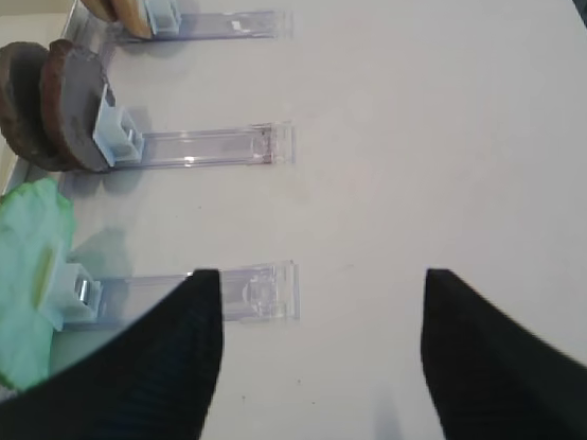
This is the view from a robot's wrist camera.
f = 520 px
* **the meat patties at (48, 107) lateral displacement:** 16.8 cm to the left
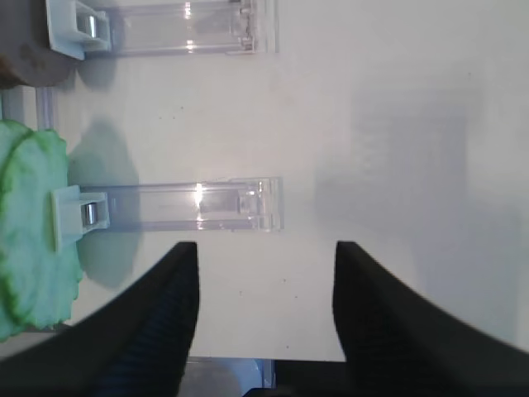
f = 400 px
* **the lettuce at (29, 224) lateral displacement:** 13.4 cm to the left
